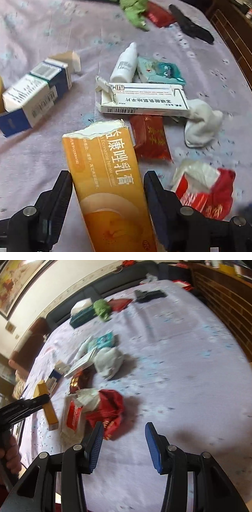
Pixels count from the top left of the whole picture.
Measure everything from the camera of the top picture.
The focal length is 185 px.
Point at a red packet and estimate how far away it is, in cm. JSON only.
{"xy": [150, 138], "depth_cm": 19.4}
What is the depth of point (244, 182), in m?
0.241
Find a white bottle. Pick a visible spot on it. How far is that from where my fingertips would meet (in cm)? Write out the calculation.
Where the fingertips would meet: at (108, 175), depth ≈ 13.1 cm
White bottle: at (124, 64), depth ≈ 24.6 cm
Forward = object depth - fingertip depth = 24.6 - 13.1 = 11.5 cm
Right of the fingertips ≈ 2.3 cm
Down from the fingertips ≈ -12.2 cm
Distance = sqrt(forward^2 + right^2 + down^2) = sqrt(11.5^2 + 2.3^2 + (-12.2)^2) = 16.9 cm
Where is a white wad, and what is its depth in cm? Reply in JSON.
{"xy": [201, 120], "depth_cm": 21.1}
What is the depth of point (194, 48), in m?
0.385
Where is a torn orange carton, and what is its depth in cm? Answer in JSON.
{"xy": [109, 185], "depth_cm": 10.5}
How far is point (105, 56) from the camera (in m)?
0.277
